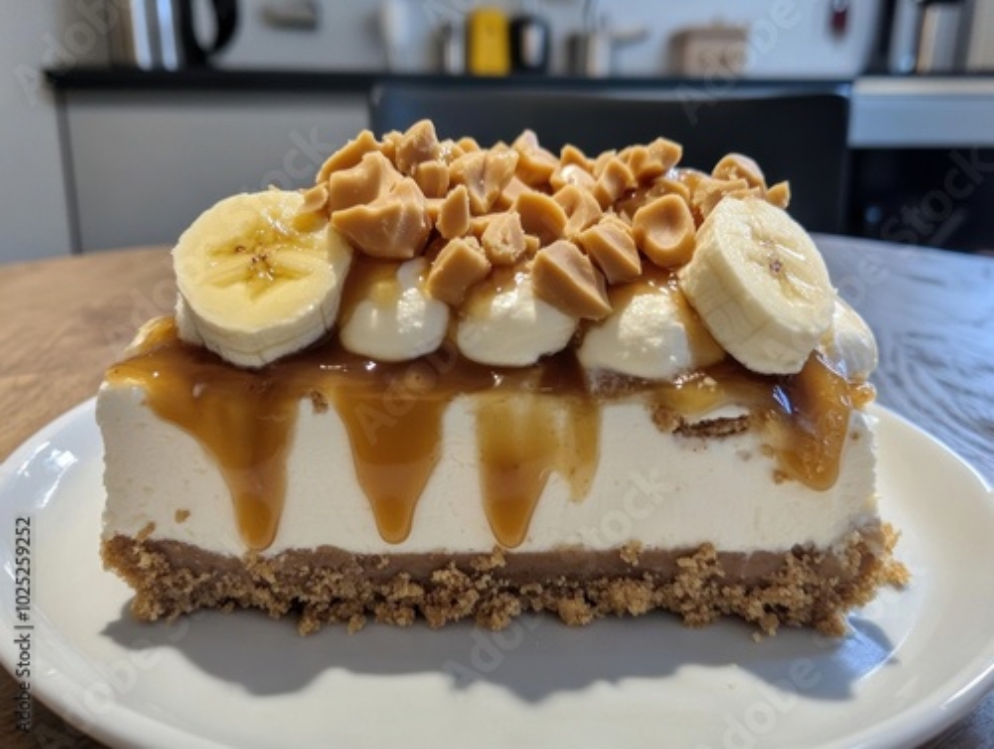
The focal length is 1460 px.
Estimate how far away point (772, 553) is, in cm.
25.0
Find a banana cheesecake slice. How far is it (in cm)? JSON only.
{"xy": [497, 402], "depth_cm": 23.9}
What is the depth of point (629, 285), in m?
0.243
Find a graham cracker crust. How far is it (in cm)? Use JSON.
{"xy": [513, 585], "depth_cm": 25.0}
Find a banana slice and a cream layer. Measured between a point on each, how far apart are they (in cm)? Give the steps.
Banana slice: pixel (257, 279), depth ≈ 23.9 cm
Cream layer: pixel (450, 503), depth ≈ 24.7 cm
Offset in the image plane ≈ 4.9 cm
Depth offset = 24.7 − 23.9 = 0.8 cm
Straight-line distance = √(offset in the image plane² + depth offset²) = √(4.9² + 0.8²) = 5.0 cm
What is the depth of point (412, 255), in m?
0.243
